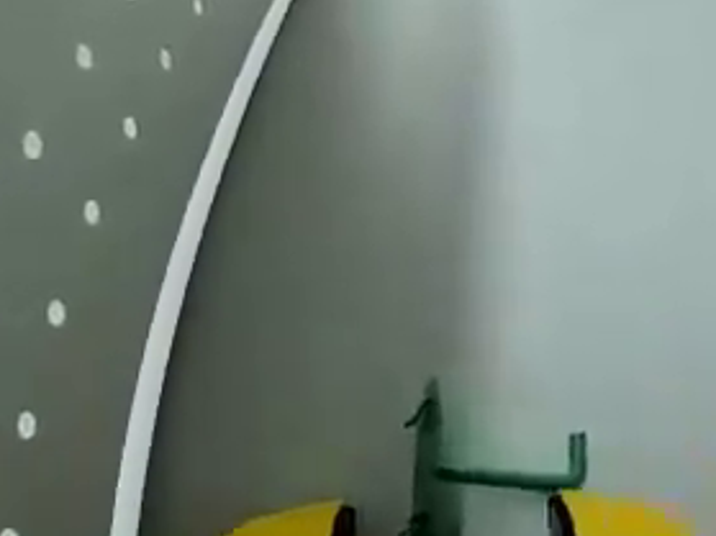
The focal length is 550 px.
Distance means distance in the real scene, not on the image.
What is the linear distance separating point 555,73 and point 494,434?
5.16 inches

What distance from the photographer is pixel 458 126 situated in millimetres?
175

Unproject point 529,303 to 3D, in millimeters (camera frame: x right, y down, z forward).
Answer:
(47, 10, 143)

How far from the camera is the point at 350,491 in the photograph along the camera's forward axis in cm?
12.9

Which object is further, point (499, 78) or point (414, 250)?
point (499, 78)

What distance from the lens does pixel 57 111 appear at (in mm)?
103

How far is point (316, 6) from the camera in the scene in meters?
0.220

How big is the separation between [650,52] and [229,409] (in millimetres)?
198

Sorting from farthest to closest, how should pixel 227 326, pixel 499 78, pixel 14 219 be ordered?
pixel 499 78 → pixel 227 326 → pixel 14 219

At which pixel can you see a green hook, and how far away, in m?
(434,493), 0.125 m

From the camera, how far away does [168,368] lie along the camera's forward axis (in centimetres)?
15.3

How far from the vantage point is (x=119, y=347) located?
134mm

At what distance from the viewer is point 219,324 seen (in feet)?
0.513

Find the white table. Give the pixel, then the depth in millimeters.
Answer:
[645,139], 162 millimeters

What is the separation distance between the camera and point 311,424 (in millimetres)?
139

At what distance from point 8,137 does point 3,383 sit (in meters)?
0.048

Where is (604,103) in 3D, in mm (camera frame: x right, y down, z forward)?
(86, -58, 171)

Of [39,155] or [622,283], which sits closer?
[39,155]

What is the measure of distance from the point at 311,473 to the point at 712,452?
4.15 inches
